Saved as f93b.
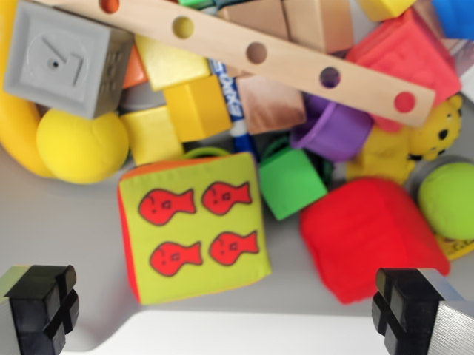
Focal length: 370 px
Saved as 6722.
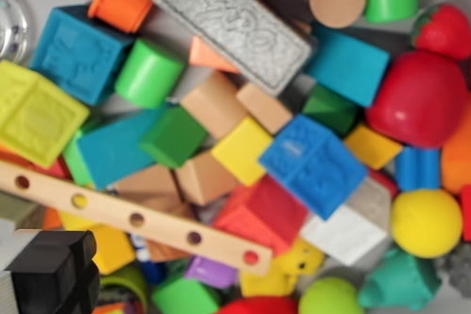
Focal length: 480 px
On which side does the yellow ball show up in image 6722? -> right
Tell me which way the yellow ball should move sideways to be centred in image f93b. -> right
